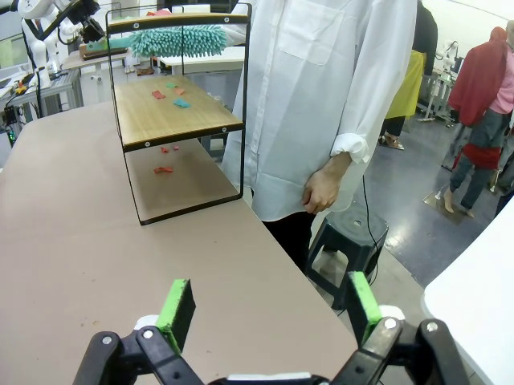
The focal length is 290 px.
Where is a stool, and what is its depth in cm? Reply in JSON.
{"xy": [343, 232], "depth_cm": 123.2}
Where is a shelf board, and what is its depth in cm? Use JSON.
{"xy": [150, 119], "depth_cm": 48.4}
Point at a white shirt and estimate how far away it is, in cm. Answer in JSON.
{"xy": [327, 66], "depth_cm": 55.3}
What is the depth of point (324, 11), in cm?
49.3
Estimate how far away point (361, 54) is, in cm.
51.6
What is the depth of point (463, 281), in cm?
43.6
